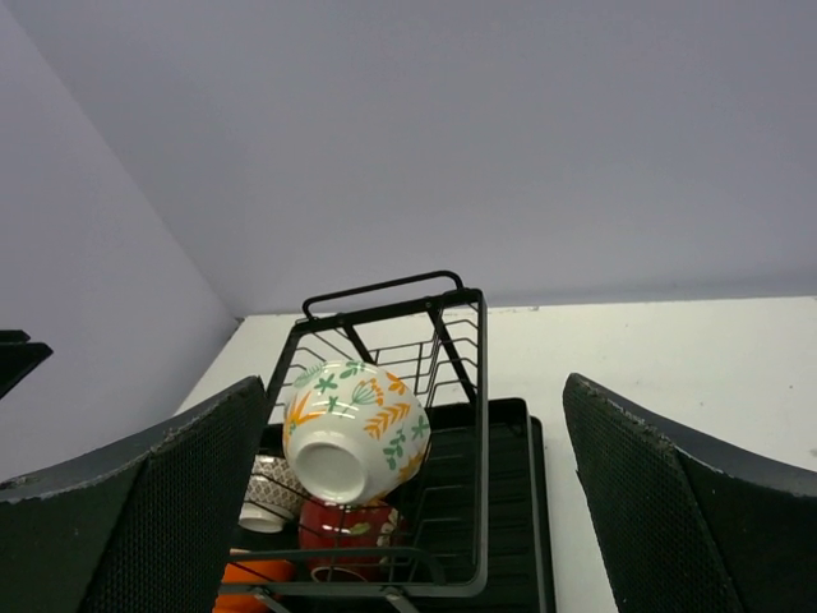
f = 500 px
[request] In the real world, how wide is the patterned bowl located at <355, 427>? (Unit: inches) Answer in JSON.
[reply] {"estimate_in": 4.1}
